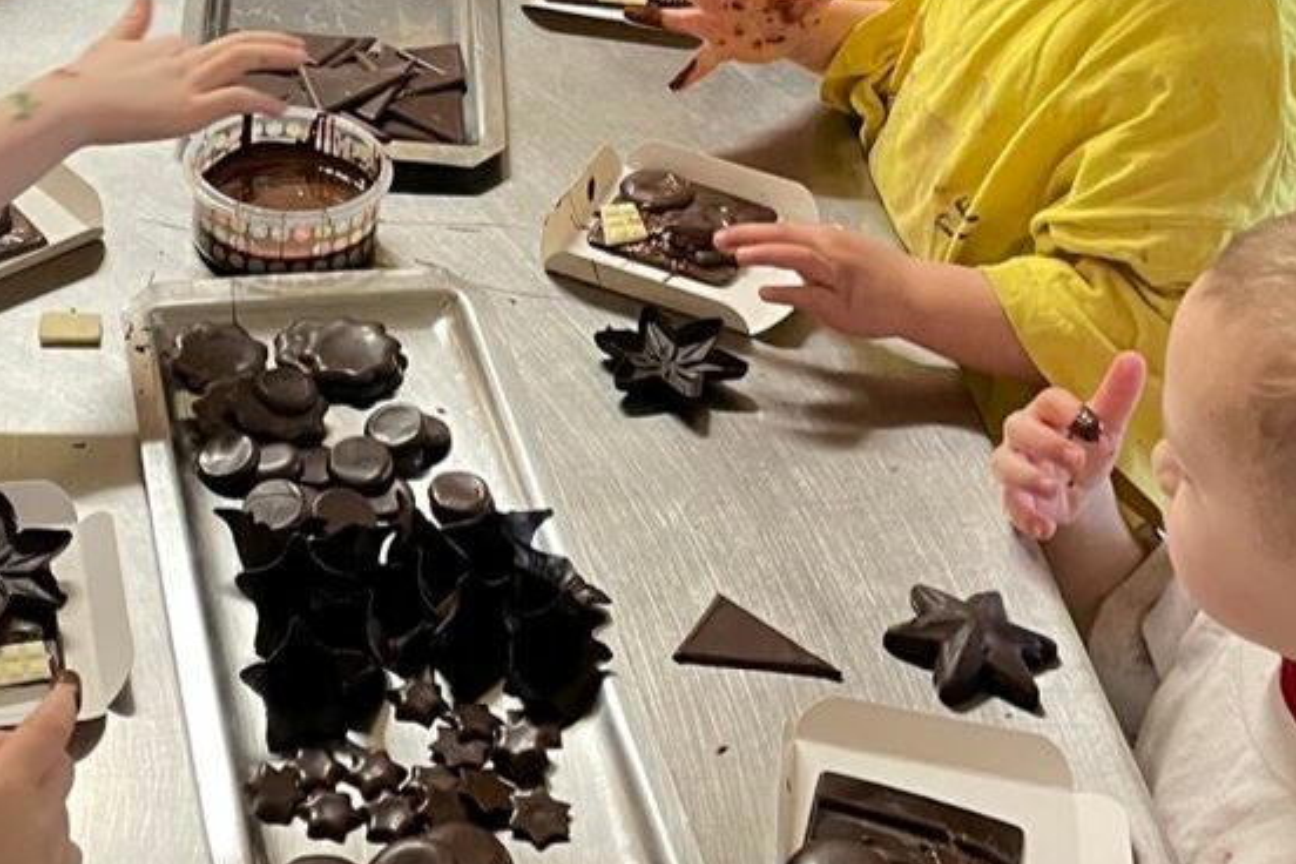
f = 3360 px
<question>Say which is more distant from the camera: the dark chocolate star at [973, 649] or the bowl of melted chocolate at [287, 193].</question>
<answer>bowl of melted chocolate</answer>
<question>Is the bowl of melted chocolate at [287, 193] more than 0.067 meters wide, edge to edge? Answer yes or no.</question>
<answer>Yes.</answer>
